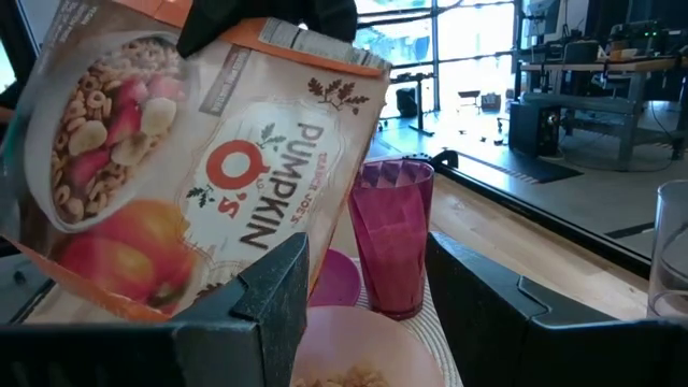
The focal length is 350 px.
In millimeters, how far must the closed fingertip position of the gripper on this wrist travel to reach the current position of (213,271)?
136

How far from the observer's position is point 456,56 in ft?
15.34

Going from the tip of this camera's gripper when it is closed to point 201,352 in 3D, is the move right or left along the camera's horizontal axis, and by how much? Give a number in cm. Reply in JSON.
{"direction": "left", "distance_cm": 2.6}

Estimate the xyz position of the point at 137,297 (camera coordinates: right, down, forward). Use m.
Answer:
(-0.123, 0.061, 0.207)

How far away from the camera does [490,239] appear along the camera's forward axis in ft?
1.70

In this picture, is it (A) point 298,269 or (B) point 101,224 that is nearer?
(A) point 298,269

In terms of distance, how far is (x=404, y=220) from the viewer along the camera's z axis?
33.5 centimetres

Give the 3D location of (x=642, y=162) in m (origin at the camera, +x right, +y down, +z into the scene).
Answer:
(2.601, -0.279, 3.000)

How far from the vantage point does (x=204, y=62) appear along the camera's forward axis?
0.27 m

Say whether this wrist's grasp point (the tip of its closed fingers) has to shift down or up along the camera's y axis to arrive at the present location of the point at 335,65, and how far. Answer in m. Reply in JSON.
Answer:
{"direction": "up", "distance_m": 0.112}

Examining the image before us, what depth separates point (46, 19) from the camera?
0.60 metres

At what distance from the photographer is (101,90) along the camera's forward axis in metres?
0.25

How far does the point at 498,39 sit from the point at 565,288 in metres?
4.97

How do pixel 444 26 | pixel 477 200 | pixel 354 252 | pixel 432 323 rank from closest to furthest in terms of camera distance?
pixel 432 323
pixel 354 252
pixel 477 200
pixel 444 26

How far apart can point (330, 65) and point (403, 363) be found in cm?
23.0

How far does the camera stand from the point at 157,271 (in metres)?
0.21

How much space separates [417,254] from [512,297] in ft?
0.97

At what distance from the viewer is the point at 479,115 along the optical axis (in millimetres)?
4722

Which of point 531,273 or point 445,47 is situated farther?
point 445,47

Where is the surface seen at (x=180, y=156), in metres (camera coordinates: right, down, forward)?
(-0.112, -0.027, 0.240)

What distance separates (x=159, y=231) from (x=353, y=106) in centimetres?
15.1

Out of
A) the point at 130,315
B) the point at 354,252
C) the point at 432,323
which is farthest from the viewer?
the point at 354,252

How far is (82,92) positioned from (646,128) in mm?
3988

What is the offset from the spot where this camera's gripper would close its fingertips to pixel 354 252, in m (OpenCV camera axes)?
(0.006, 0.068, 0.420)

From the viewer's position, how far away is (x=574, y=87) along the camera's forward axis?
325.4cm

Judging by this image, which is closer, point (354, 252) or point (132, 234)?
point (132, 234)

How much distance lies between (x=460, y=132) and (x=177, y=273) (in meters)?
4.60
